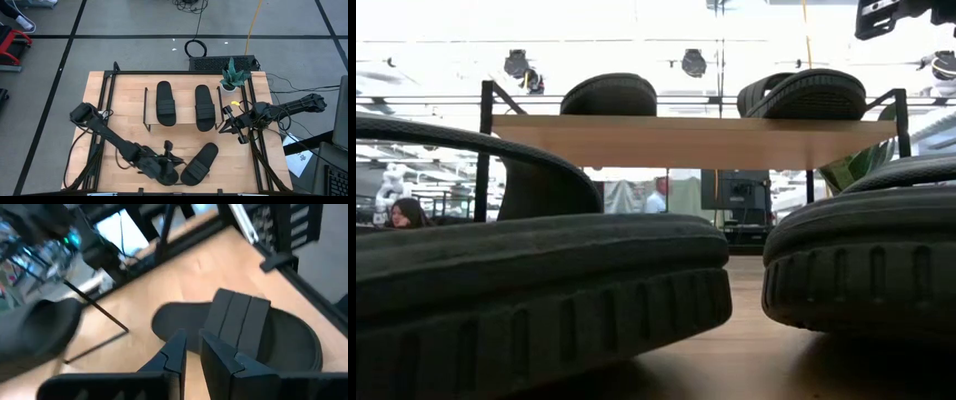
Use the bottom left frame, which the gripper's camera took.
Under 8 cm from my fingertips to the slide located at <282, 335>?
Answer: No.
